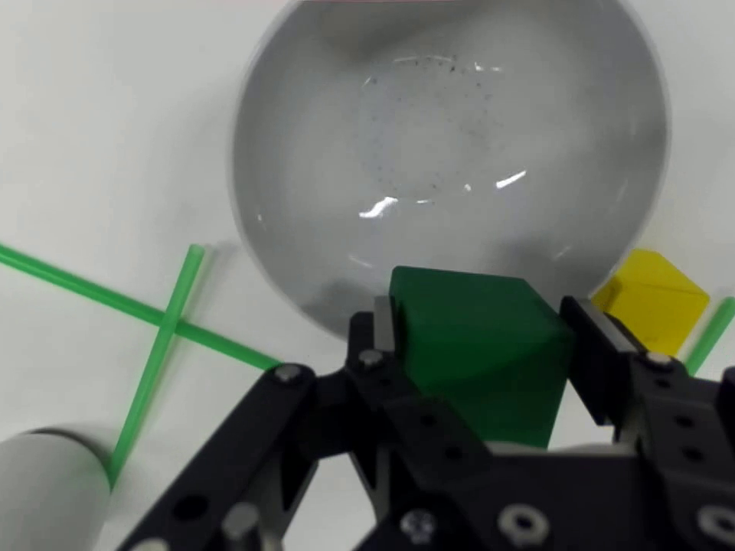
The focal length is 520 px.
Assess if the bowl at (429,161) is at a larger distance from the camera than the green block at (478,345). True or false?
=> true
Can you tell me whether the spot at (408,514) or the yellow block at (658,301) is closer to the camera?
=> the spot at (408,514)
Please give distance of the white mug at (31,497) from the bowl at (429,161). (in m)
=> 0.280 m
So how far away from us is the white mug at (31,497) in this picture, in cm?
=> 28.9 cm
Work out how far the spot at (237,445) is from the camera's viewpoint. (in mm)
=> 96 mm
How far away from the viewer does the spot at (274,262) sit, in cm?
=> 20.5 cm
